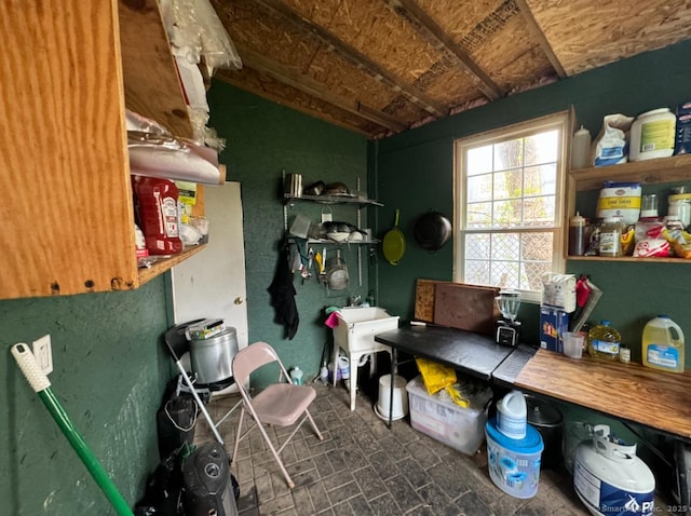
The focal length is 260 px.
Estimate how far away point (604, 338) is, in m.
1.581
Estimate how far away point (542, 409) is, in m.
1.669
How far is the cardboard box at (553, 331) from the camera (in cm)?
171.1
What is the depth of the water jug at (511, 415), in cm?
151.5
